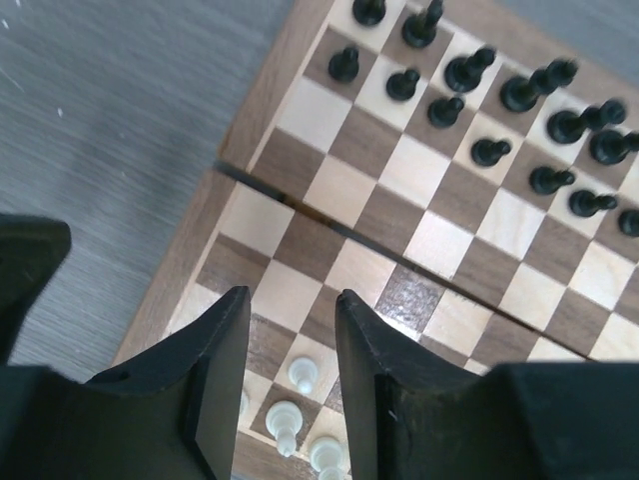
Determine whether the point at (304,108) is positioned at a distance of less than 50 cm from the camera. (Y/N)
Y.
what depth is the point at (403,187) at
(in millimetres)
The camera is 233 mm from the point at (403,187).
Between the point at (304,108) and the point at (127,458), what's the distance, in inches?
Estimated: 7.8 in.
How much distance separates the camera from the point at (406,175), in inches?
The depth is 9.2 in.
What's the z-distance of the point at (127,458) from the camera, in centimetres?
5.1 cm from the camera.
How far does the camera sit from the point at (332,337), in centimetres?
It's roughly 23.3 cm from the lens.
